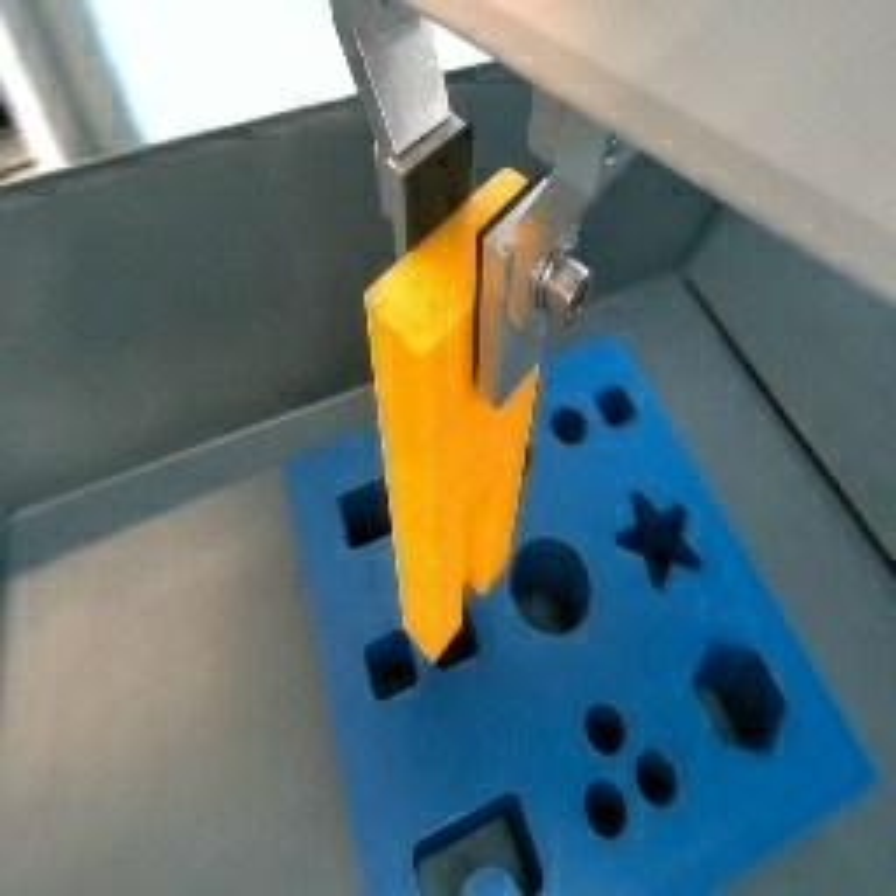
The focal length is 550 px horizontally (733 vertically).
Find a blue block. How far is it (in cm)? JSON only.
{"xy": [631, 708], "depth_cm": 25.9}
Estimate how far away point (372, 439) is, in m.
0.329
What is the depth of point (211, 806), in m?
0.284
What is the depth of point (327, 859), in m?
0.274
